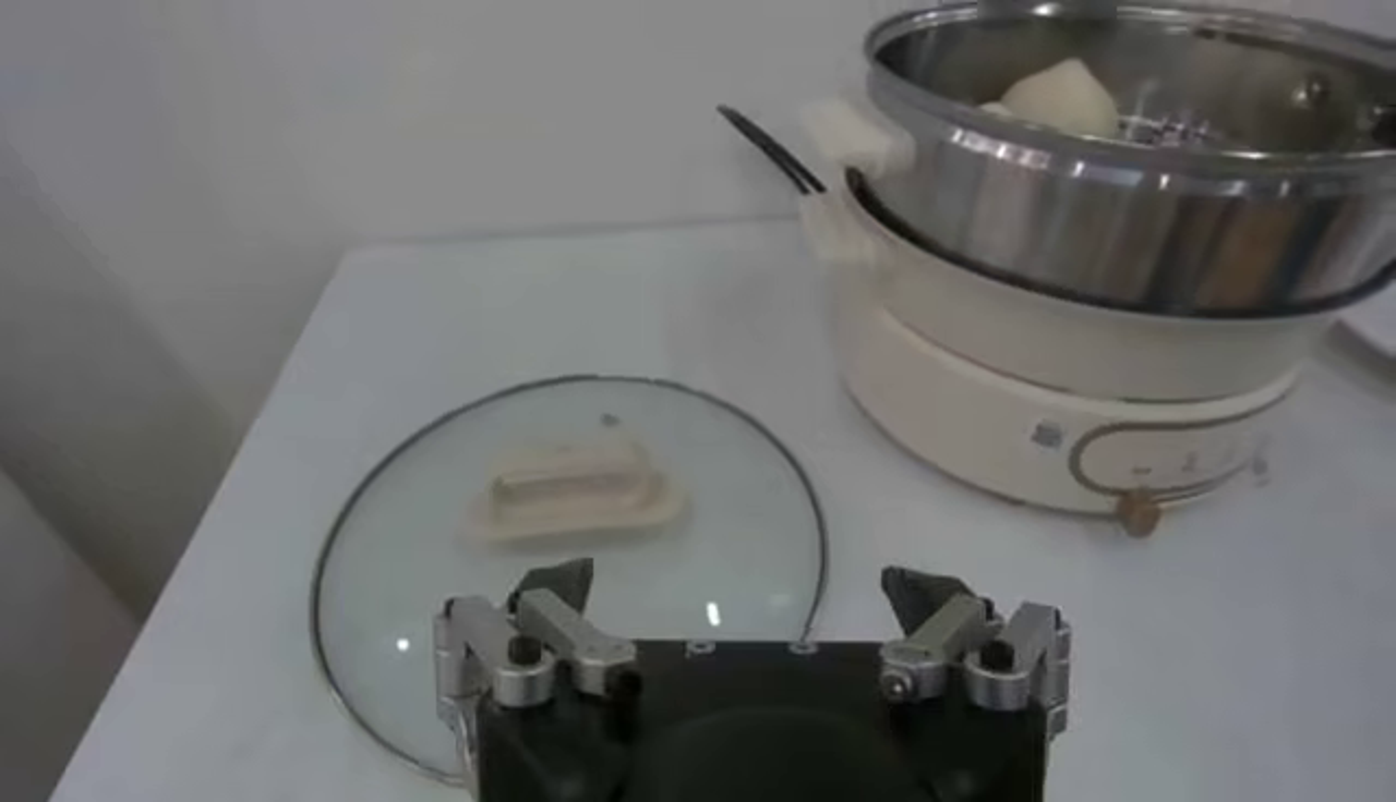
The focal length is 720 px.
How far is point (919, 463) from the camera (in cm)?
45.5
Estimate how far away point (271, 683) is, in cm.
33.2
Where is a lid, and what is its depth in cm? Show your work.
Pixel: (622, 471)
Edges: (316, 652), (790, 456)
Size in the image = √((790 - 316)² + (652 - 456)²) = 513 px
Physical size ≈ 27.6 cm
Depth = focal length · physical size / size in the image = 720 · 27.6 / 513 = 38.7 cm
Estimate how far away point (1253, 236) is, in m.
0.302
